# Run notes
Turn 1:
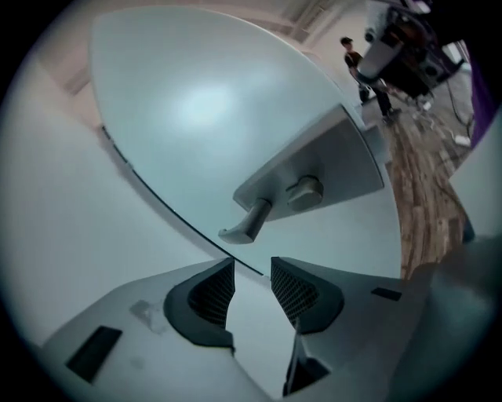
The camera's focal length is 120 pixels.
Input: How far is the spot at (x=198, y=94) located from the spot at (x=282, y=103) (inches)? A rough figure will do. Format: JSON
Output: {"result_in": 5}
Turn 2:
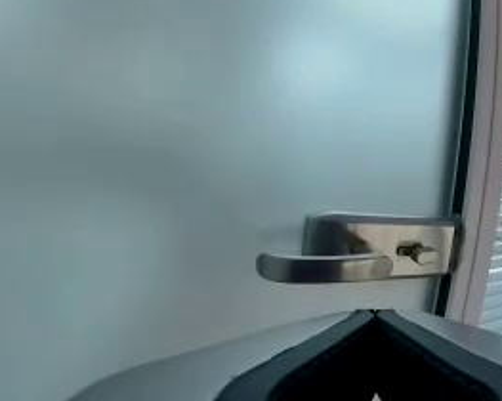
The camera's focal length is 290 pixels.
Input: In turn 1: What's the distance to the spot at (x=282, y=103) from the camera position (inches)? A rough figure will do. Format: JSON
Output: {"result_in": 5}
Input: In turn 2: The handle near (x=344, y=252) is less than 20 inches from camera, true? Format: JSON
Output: {"result": true}
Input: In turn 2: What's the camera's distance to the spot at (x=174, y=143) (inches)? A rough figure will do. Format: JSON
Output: {"result_in": 11}
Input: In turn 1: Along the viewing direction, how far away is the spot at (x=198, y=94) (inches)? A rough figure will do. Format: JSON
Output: {"result_in": 5}
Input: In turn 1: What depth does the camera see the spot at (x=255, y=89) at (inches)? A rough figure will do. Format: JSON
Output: {"result_in": 5}
